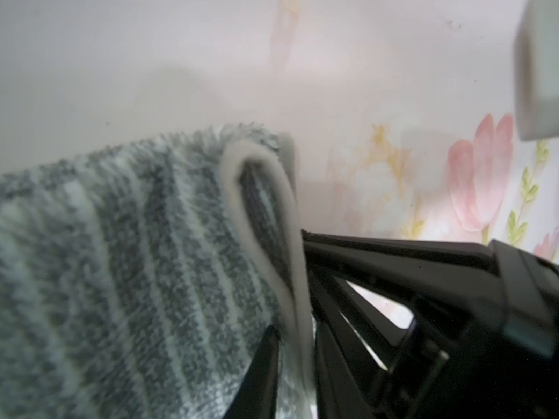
Fingertips: closer than 13 cm to the cloth at 123,299?
Yes.

